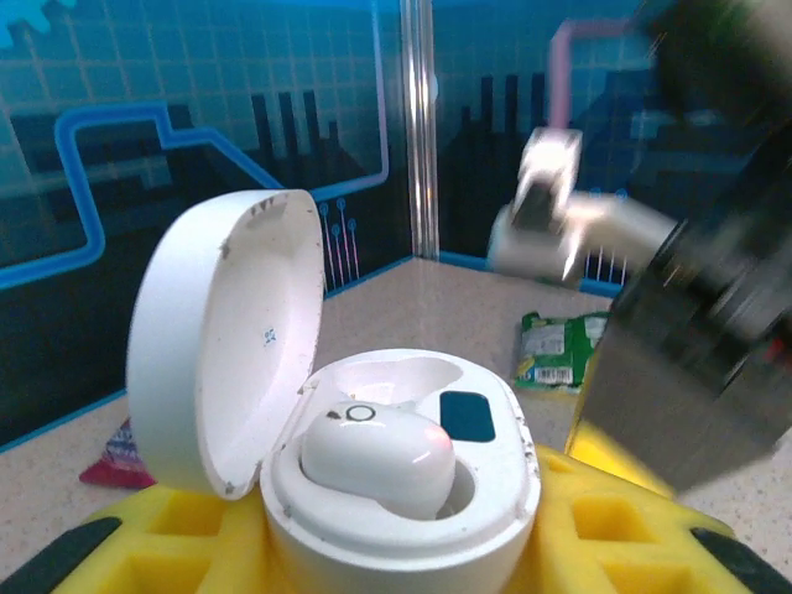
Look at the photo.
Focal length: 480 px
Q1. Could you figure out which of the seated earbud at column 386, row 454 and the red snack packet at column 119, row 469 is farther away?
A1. Of the seated earbud at column 386, row 454 and the red snack packet at column 119, row 469, the one sitting further away is the red snack packet.

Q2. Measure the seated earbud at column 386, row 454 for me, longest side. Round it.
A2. The longest side of the seated earbud at column 386, row 454 is approximately 0.02 m.

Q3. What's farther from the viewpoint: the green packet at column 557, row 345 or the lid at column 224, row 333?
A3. Of the green packet at column 557, row 345 and the lid at column 224, row 333, the one farther from the camera is the green packet.

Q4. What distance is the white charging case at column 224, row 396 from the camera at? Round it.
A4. The white charging case at column 224, row 396 has a depth from the camera of 0.06 m.

